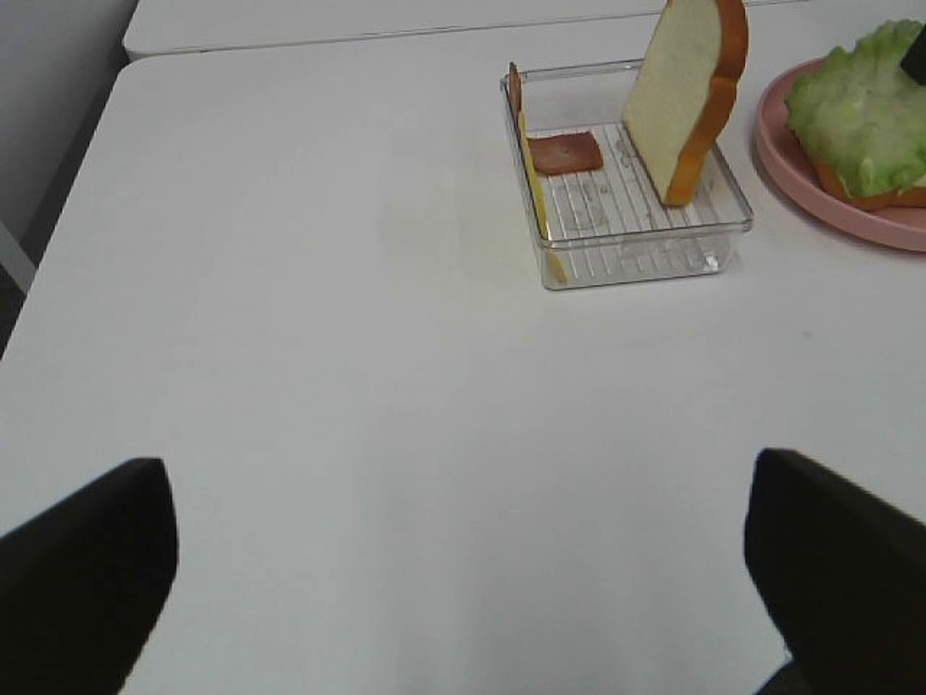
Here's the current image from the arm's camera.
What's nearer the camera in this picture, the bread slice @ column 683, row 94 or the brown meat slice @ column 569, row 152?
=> The bread slice
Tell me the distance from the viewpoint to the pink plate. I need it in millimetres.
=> 539 mm
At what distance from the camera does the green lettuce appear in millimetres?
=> 483 mm
